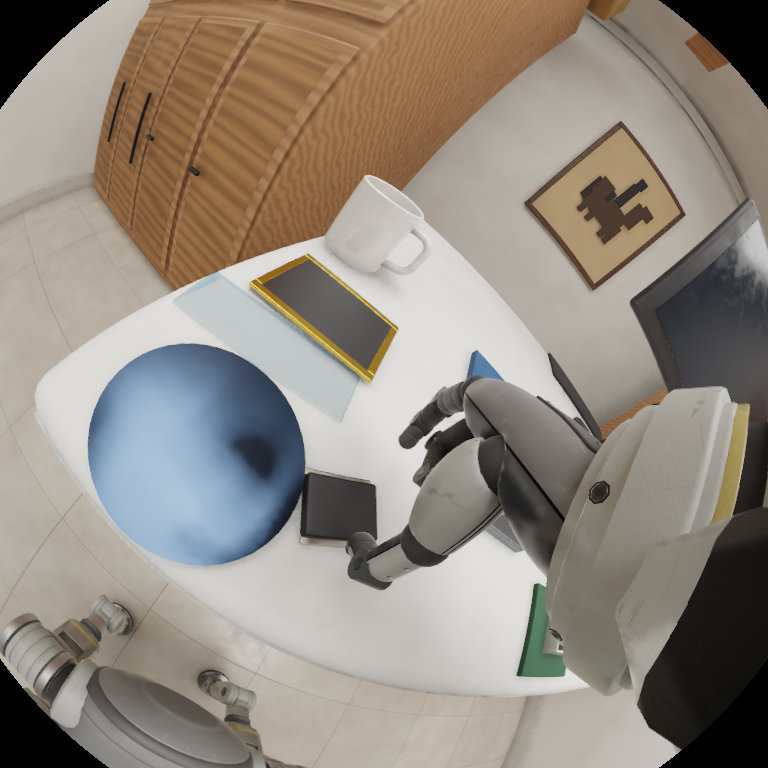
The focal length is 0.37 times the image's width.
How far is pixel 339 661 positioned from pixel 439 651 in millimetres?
79

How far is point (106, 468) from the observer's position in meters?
0.087

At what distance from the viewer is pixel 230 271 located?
20.4 centimetres

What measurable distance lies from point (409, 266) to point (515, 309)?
1636 mm

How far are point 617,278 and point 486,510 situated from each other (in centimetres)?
200.0

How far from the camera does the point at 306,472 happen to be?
16.0 centimetres

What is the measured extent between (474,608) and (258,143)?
36.15 inches

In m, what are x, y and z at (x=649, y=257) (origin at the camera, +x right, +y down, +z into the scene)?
(1.653, -0.788, 1.092)

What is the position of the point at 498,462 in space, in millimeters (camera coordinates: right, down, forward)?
(30, 21, 69)

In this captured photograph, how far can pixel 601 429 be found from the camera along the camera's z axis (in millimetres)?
1567

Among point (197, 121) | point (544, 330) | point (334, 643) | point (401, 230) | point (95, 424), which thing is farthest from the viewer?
point (544, 330)

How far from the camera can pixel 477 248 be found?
61.41 inches

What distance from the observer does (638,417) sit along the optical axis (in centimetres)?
3.8

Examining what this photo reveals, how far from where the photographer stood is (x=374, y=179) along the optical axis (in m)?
0.281

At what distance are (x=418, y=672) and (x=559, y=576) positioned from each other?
7.29 inches

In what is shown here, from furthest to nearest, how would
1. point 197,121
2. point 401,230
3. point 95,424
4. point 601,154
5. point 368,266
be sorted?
point 601,154, point 197,121, point 368,266, point 401,230, point 95,424

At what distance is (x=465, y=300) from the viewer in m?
0.514

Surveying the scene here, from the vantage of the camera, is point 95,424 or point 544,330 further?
point 544,330

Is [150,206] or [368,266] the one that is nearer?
[368,266]

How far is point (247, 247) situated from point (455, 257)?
1.908 ft

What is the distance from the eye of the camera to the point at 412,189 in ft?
4.842

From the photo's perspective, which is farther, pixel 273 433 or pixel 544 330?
pixel 544 330

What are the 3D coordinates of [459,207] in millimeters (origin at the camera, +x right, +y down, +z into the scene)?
(456, -1065, 1449)
